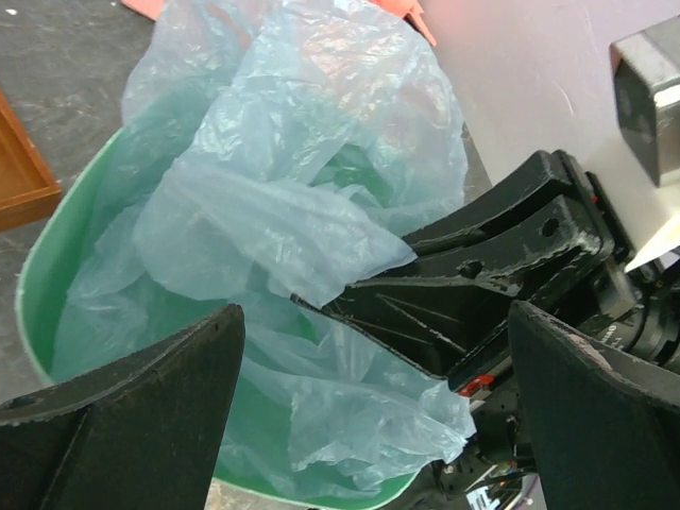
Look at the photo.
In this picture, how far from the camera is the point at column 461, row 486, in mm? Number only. 543
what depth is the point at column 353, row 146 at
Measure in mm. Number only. 232
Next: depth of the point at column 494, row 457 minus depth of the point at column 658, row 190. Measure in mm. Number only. 400
